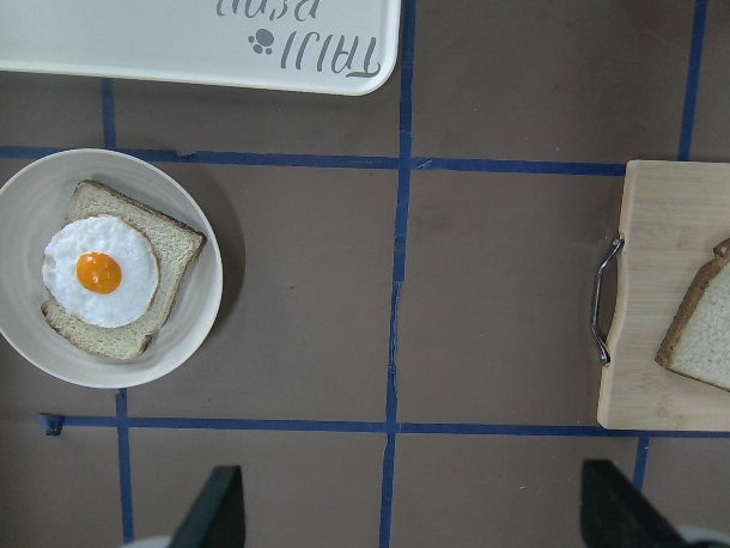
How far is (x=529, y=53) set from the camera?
1.481 feet

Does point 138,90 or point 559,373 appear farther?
point 559,373

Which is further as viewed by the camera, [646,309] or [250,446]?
[250,446]

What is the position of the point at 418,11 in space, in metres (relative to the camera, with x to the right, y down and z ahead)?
(0.042, -0.210, 0.444)

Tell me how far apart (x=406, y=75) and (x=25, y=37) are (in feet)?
1.000

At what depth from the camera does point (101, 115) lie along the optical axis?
17.93 inches

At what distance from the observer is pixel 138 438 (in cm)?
50.9

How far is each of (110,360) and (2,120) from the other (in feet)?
0.713

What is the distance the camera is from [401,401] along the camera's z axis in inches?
19.88

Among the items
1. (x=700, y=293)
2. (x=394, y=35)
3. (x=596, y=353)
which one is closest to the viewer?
(x=394, y=35)

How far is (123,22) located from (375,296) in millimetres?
300

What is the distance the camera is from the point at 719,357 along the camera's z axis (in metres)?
0.476

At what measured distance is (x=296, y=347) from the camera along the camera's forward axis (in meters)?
0.495

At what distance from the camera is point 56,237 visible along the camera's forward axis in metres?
0.447

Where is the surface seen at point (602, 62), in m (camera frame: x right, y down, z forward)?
(0.194, -0.173, 0.454)

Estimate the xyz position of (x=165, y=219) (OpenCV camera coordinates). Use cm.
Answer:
(-16.2, -4.4, 45.2)

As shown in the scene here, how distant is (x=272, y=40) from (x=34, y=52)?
19.0cm

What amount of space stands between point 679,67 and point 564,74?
0.096 meters

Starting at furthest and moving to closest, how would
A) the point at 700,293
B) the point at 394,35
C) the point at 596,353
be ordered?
the point at 596,353
the point at 700,293
the point at 394,35

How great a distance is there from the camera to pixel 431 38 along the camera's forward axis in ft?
1.471

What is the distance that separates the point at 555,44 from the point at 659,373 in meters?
0.297

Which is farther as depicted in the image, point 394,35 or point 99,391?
point 99,391

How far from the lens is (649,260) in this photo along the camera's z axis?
47.1 cm
